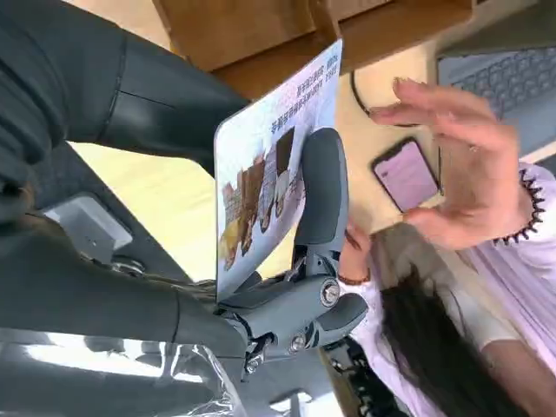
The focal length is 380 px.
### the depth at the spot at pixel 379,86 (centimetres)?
~43.7 cm

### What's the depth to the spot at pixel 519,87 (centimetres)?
~48.5 cm

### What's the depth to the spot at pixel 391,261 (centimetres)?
~77.8 cm

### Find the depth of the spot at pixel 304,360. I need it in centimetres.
~296.2 cm

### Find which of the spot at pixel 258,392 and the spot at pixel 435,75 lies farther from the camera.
The spot at pixel 258,392

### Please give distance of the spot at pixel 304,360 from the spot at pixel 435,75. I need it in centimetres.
~286.4 cm

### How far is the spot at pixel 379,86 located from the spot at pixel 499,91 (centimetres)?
~17.7 cm

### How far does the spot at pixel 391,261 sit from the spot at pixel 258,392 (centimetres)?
~280.9 cm

